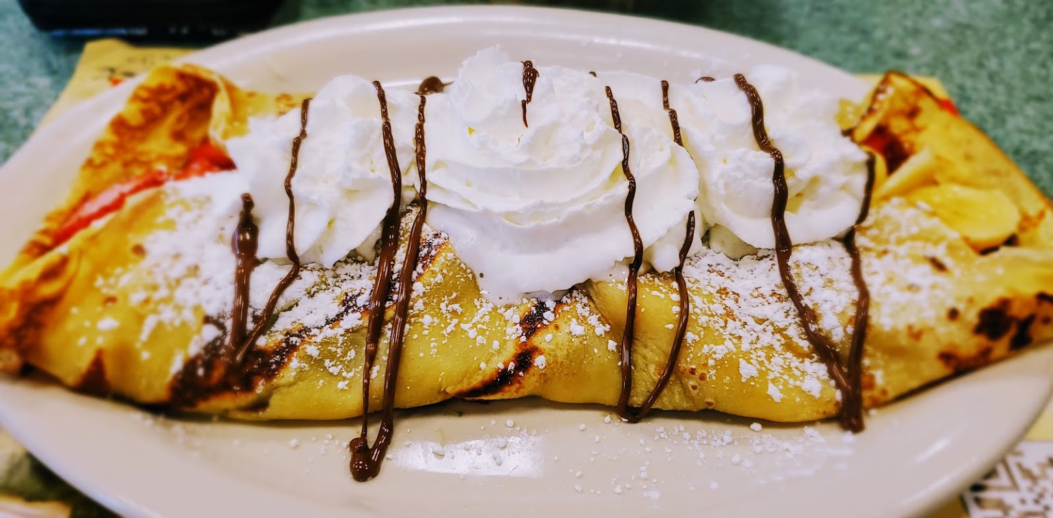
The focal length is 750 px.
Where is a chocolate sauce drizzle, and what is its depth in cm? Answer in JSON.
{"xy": [382, 284], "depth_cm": 17.6}
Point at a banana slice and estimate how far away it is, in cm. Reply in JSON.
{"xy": [971, 212], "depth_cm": 18.5}
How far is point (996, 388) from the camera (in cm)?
16.8
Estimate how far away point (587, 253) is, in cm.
17.5
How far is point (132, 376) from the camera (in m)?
0.169
